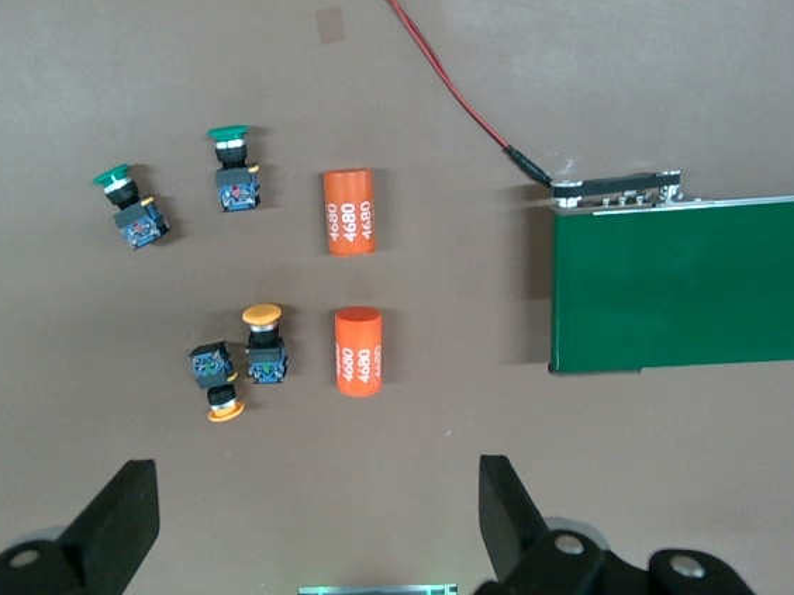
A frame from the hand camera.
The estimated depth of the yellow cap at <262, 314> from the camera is 0.549 metres.
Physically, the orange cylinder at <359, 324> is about 0.088 metres in length.
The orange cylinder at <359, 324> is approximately 0.045 metres in width.
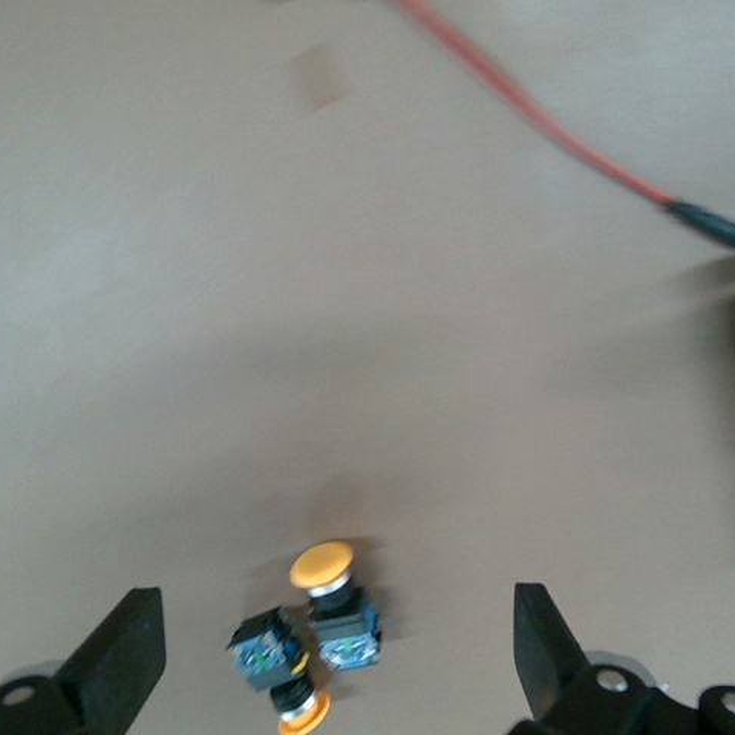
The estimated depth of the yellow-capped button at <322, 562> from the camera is 0.370 metres.
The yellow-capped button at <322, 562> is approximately 0.040 metres in width.
